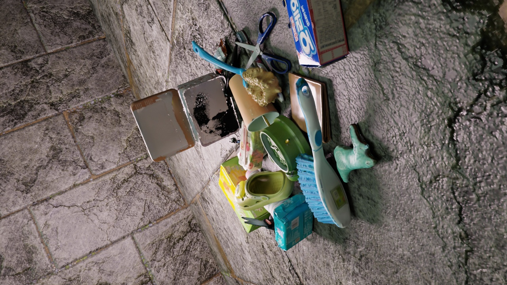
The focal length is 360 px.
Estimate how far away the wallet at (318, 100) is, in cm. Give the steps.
Edge pixels: (289, 73), (327, 142)
Physical size across the view ~ 14.5 cm
Size in pixels = sqrt((327 - 289)**2 + (142 - 73)**2) = 79 px
Depth = focal length * physical size / size in pixels = 360 * 14.5 / 79 = 66.1 cm
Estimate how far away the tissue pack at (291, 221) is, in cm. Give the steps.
Edge pixels: (274, 233), (313, 213)
Physical size across the view ~ 10.2 cm
Size in pixels = sqrt((313 - 274)**2 + (233 - 213)**2) = 44 px
Depth = focal length * physical size / size in pixels = 360 * 10.2 / 44 = 83.5 cm
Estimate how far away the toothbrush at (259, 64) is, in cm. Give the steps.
Edge pixels: (237, 31), (282, 102)
Physical size across the view ~ 17.8 cm
Size in pixels = sqrt((282 - 237)**2 + (102 - 31)**2) = 84 px
Depth = focal length * physical size / size in pixels = 360 * 17.8 / 84 = 76.3 cm
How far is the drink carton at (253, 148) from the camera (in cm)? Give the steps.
Edge pixels: (242, 121), (259, 168)
Physical size across the view ~ 12.6 cm
Size in pixels = sqrt((259 - 242)**2 + (168 - 121)**2) = 50 px
Depth = focal length * physical size / size in pixels = 360 * 12.6 / 50 = 90.7 cm
